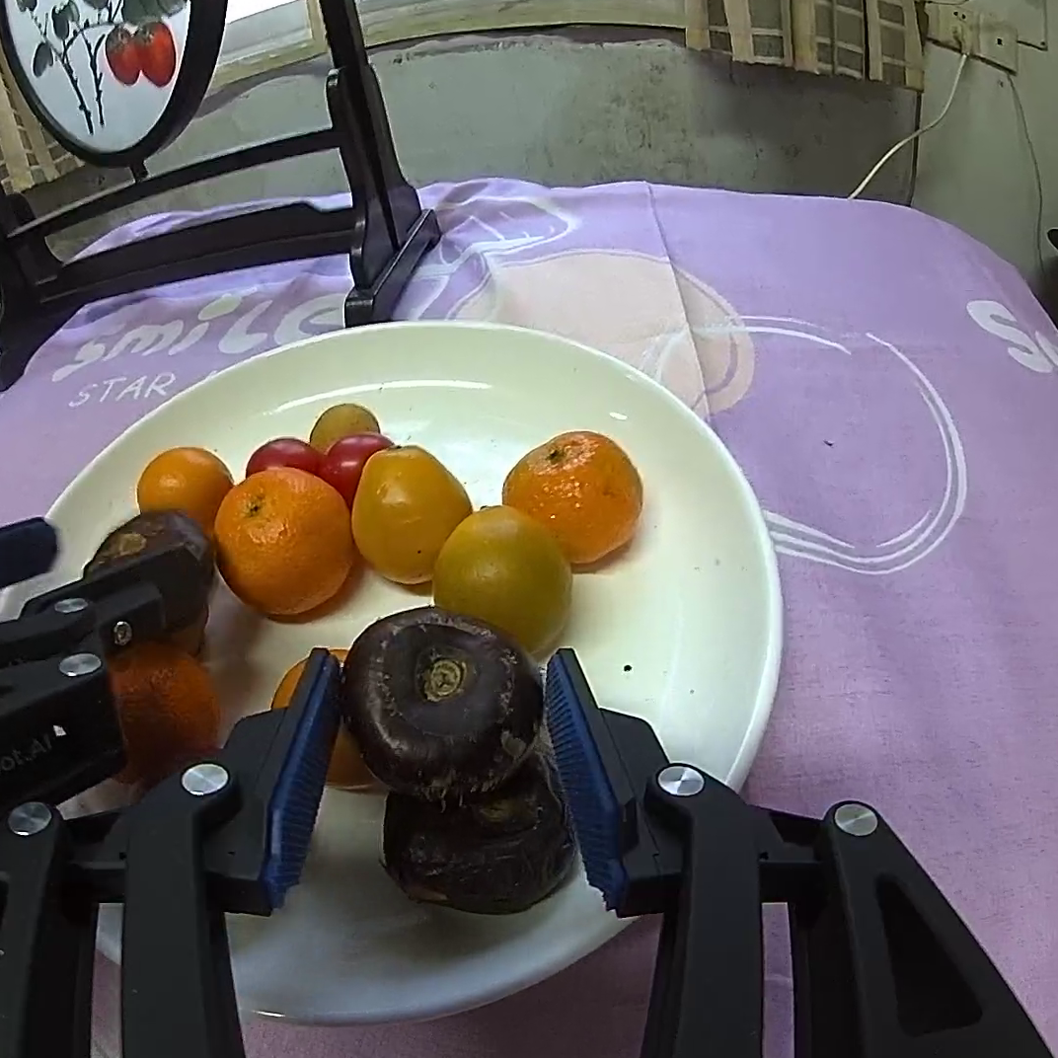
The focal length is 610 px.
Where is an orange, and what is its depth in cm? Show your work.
Position in the image: (579, 483)
Opposite edges: (534, 449), (631, 537)
Apparent span = √((631 − 534)² + (537 − 449)²) = 131 px
Actual span ≈ 4.0 cm
Distance = focal length × actual span / apparent span = 610 × 4.0 / 131 = 18.6 cm
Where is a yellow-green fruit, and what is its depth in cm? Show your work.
Position in the image: (502, 571)
Opposite edges: (446, 542), (570, 605)
Apparent span = √((570 − 446)² + (605 − 542)²) = 139 px
Actual span ≈ 3.7 cm
Distance = focal length × actual span / apparent span = 610 × 3.7 / 139 = 16.2 cm
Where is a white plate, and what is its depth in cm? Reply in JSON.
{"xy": [673, 630], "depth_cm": 16.5}
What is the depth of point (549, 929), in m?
0.101
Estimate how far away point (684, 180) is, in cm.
80.7
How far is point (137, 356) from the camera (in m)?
0.348
